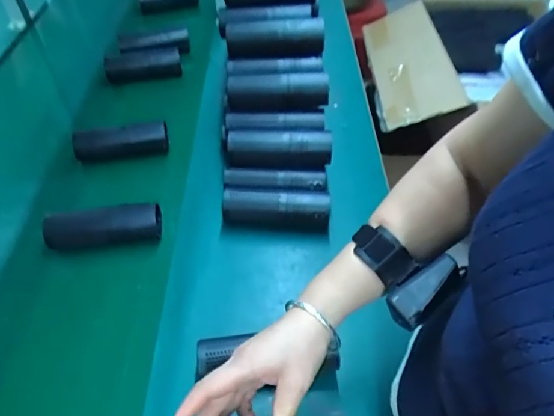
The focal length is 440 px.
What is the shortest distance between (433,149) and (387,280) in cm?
13.1

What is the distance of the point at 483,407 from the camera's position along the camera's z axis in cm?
23.4

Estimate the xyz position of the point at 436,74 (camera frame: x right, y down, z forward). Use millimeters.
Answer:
(483, -405, 1317)

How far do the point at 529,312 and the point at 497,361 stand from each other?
0.030 metres

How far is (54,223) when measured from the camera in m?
0.637

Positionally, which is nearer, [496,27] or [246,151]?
[246,151]

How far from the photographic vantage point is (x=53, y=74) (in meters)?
1.250

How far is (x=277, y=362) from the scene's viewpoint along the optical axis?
0.352 metres

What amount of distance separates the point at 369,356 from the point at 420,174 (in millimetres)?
238

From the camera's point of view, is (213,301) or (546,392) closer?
(546,392)

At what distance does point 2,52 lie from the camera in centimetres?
124.7

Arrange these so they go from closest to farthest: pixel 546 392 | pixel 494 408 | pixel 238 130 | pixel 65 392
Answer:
1. pixel 546 392
2. pixel 494 408
3. pixel 65 392
4. pixel 238 130

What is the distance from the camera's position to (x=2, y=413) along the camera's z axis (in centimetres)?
57.3

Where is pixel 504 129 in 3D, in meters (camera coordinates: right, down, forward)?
(0.186, -0.064, 0.357)

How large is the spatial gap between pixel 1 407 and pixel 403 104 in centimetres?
108.2

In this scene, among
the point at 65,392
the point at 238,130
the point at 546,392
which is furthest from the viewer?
the point at 238,130

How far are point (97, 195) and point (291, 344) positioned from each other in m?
0.570

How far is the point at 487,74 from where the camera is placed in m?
1.285

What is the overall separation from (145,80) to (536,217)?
1.032 metres

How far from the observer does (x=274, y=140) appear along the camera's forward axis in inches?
26.95

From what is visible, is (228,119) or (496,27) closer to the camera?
(228,119)

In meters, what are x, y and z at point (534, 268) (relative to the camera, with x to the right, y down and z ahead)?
(0.120, 0.028, 0.203)

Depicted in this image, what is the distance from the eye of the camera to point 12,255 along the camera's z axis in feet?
2.212
